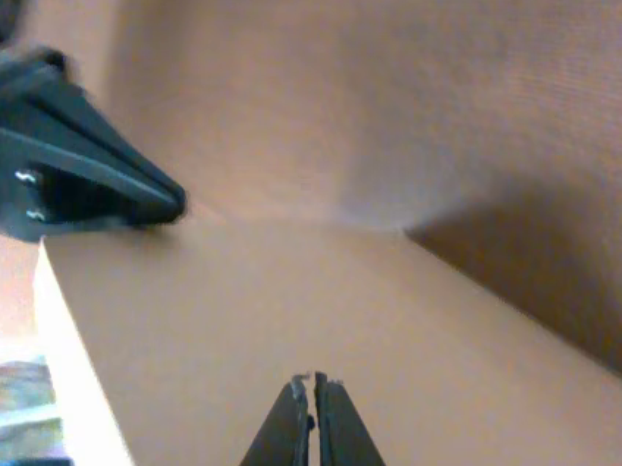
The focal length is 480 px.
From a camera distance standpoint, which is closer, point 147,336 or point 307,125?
point 147,336

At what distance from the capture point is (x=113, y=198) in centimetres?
22.5

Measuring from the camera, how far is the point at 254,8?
506 mm

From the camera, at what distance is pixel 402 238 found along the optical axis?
34.2cm

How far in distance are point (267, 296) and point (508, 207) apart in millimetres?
165

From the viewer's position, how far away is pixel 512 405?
19.3cm

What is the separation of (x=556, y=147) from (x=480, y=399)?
15.7 cm

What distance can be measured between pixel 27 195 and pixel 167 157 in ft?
1.467

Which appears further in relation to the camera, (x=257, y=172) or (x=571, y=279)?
(x=257, y=172)

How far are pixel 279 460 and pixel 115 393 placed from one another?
3.56 inches

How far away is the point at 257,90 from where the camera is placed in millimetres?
494

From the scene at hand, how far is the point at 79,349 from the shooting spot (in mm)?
152

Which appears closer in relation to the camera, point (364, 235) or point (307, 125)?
point (364, 235)

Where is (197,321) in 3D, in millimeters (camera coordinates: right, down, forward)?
(-42, 33, 177)

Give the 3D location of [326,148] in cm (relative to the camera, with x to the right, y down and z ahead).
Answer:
(1.4, -7.3, 41.0)

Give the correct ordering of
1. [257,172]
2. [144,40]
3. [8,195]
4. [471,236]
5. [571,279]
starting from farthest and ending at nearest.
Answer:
1. [144,40]
2. [257,172]
3. [471,236]
4. [571,279]
5. [8,195]

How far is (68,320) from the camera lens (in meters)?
0.160

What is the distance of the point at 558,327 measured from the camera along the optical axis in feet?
0.862

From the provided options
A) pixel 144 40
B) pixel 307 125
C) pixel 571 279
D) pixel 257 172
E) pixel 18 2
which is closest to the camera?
pixel 18 2

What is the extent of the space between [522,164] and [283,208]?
227mm

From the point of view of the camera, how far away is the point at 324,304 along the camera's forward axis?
21.9cm

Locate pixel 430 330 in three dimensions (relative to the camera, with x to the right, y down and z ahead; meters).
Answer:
(0.058, 0.047, 0.228)

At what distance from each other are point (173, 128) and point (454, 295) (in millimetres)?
478
